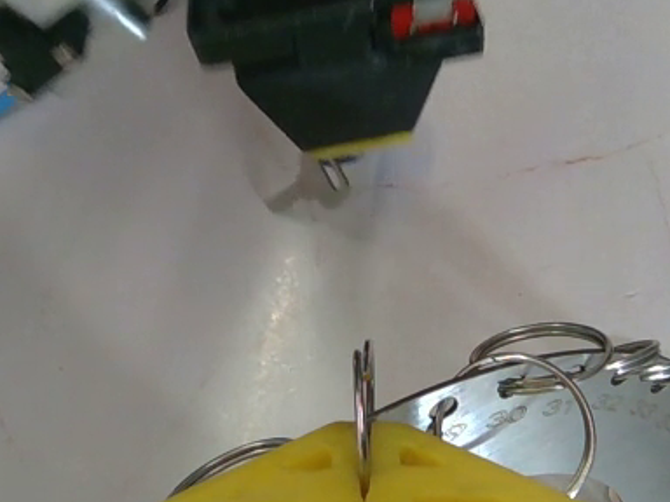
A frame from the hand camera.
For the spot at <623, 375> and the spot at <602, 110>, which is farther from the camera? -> spot at <602, 110>
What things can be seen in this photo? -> A yellow gripper part, a dark device with a yellow edge, a numbered metal disc and several metal rings on a pale surface.
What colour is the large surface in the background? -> It is a pale greyish white.
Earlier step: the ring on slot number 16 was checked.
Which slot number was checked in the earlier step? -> Slot number 16
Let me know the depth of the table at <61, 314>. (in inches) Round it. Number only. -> 12
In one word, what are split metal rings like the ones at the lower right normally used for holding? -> Keys
